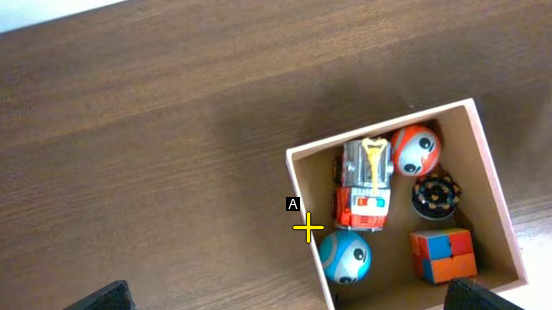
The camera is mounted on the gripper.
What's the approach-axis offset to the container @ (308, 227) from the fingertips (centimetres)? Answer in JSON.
{"answer_cm": 18.7}
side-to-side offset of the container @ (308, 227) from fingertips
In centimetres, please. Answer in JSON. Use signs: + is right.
{"right_cm": 1.5}
